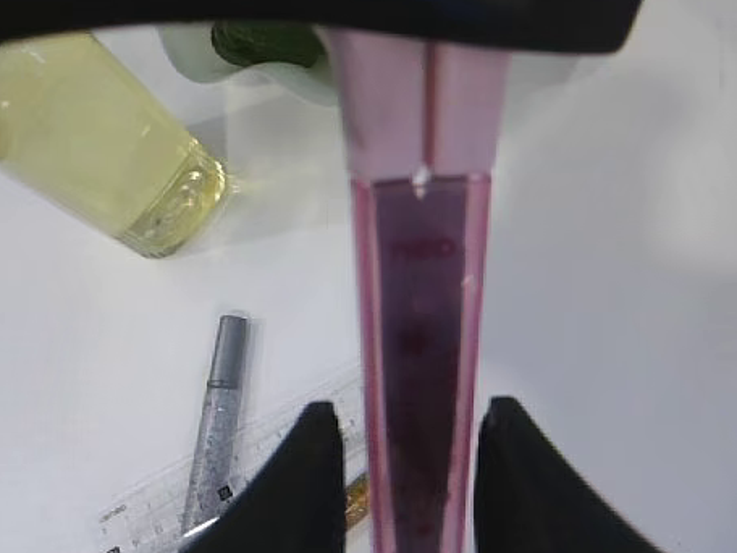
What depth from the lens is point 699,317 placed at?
32.7cm

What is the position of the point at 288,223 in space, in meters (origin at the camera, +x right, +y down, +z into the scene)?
(-0.039, -0.026, 0.389)

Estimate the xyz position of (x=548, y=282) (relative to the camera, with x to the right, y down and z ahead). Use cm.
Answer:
(8.0, 0.3, 34.8)

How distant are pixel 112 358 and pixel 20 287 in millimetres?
69

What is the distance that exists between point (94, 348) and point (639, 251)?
0.261 meters

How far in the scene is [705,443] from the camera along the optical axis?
31.3cm

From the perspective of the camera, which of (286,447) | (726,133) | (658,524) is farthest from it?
(726,133)

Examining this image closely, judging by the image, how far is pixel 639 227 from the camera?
34.5 cm

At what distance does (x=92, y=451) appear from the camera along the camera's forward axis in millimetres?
380

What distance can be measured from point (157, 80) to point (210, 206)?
0.088m

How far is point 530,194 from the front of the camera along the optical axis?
36.2 centimetres

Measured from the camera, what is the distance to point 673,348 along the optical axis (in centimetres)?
32.7

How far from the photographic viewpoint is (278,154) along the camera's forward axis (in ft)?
1.317

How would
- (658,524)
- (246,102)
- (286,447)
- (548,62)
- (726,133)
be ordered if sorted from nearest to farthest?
(286,447) → (658,524) → (726,133) → (548,62) → (246,102)

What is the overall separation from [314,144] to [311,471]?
317 mm

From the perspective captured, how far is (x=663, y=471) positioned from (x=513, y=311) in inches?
3.50

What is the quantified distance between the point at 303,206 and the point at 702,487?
21.6 centimetres

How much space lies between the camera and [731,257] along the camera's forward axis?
0.331 meters

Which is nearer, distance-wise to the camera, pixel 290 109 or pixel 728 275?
pixel 728 275

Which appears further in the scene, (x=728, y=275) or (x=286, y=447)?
(x=728, y=275)

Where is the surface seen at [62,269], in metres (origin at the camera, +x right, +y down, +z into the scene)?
(-0.155, -0.004, 0.414)

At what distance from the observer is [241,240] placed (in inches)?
15.46

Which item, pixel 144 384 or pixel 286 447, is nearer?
pixel 286 447
